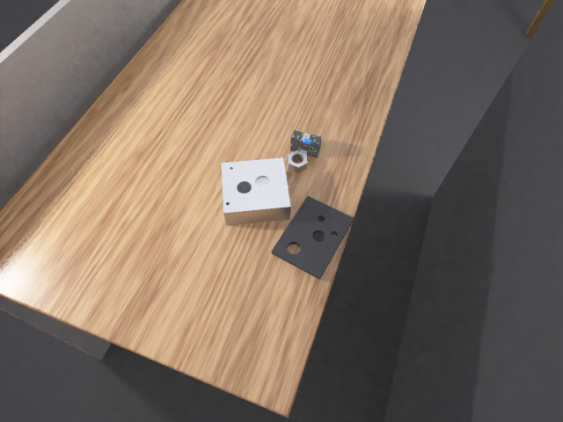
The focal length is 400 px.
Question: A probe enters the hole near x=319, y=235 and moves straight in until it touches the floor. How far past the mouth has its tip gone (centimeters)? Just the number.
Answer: 0.9

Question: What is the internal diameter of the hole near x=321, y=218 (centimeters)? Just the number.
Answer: 1.4

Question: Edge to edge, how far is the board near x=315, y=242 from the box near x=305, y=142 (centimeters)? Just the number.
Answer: 10.4

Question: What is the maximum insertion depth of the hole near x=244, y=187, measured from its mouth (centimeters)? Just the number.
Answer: 3.2

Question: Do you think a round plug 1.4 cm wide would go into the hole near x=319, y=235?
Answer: yes

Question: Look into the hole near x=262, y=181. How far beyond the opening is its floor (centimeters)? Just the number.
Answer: 0.6

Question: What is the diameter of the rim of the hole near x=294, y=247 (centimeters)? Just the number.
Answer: 2.5

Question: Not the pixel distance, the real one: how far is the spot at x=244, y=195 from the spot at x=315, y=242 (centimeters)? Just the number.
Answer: 15.5

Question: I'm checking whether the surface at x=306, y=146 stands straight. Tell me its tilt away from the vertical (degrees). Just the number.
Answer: 1

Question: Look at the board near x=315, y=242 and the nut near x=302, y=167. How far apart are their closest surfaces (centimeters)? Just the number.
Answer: 6.4

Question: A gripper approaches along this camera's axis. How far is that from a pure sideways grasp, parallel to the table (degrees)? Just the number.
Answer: 59

